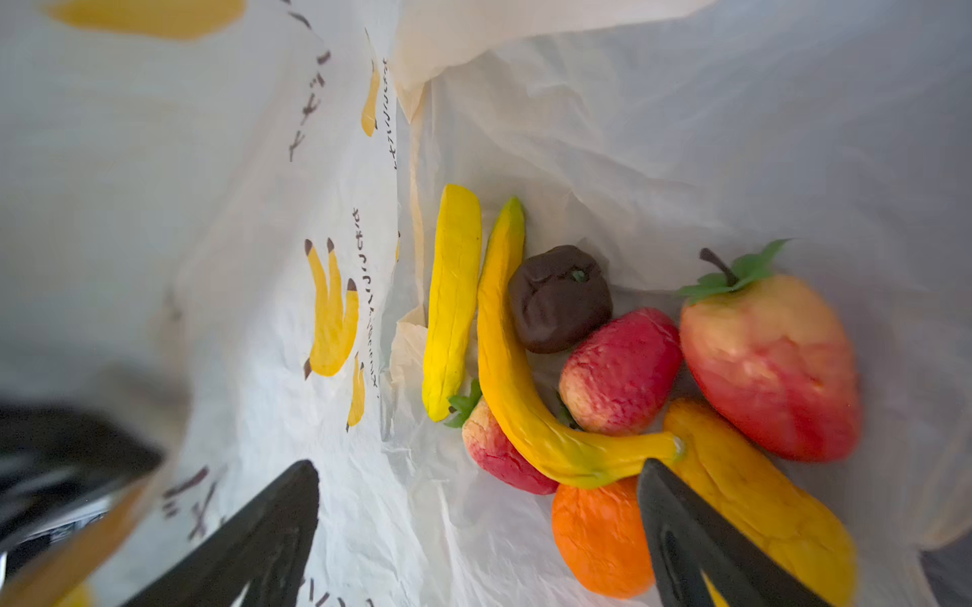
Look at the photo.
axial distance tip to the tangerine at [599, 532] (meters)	0.043
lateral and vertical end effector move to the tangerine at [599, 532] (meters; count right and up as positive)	[+0.061, -0.092]
